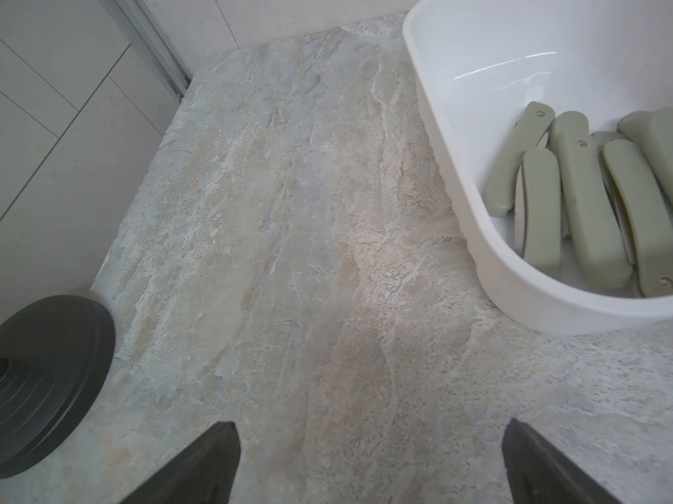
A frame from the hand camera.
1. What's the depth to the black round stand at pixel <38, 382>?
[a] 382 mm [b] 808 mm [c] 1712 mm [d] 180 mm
[d]
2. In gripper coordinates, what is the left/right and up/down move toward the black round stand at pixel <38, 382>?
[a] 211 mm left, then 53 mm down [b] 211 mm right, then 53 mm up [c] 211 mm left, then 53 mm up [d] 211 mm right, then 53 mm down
[a]
